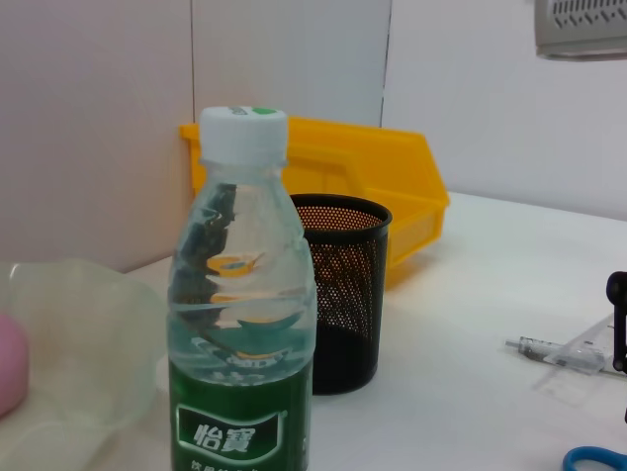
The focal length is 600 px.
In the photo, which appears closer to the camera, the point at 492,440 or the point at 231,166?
the point at 231,166

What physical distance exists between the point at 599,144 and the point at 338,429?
612mm

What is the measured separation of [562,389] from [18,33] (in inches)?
16.73

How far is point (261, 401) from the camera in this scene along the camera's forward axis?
222 millimetres

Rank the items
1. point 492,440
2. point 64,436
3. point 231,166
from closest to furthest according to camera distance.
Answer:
point 231,166
point 64,436
point 492,440

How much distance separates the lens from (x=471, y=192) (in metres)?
0.88

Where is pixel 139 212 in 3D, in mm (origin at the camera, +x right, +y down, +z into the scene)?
(-153, -21, 533)

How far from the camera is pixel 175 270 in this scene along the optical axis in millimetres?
221

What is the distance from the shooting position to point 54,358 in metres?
0.37

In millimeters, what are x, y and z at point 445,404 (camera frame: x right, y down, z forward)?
(79, 101, 361)

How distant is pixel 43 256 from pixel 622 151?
0.68 meters

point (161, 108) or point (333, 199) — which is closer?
point (333, 199)

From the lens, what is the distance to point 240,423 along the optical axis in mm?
222

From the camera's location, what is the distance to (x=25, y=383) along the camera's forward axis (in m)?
0.33

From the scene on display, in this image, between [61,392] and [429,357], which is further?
[429,357]

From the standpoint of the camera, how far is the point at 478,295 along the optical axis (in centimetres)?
52.0

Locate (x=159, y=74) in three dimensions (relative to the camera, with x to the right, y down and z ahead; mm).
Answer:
(-133, -139, 522)

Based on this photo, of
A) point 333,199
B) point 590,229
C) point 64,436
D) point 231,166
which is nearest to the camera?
point 231,166

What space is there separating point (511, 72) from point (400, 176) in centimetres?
32.6

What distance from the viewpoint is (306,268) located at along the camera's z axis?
226 millimetres

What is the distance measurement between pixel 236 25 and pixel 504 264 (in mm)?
352

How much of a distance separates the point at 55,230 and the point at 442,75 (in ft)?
1.92

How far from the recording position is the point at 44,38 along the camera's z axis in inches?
16.69
